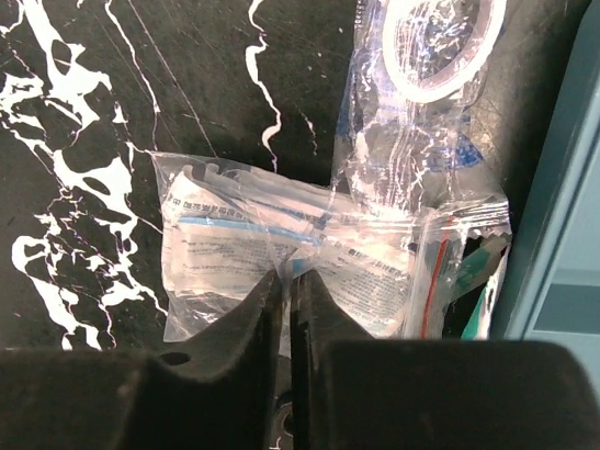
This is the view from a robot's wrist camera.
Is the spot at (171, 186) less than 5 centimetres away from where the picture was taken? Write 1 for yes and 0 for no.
0

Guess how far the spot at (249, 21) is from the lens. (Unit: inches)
4.7

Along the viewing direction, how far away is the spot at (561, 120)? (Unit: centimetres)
11.2

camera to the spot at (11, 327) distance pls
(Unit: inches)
7.8

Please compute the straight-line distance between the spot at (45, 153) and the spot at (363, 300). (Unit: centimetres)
11.9

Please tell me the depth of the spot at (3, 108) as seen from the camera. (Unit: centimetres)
14.1

